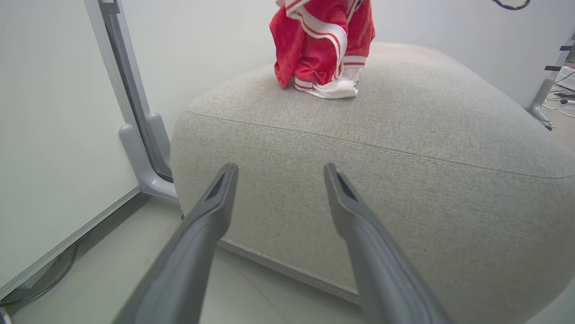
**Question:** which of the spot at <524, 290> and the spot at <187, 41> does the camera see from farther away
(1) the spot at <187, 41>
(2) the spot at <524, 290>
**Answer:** 1

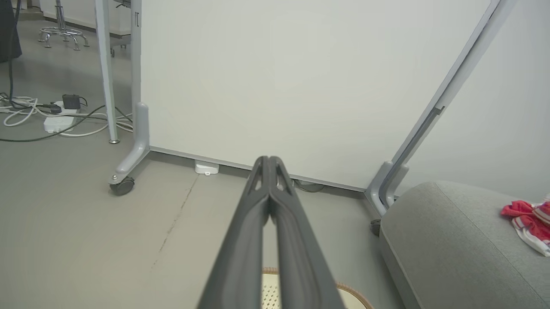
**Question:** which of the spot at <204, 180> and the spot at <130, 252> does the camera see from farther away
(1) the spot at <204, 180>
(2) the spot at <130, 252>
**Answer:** 1

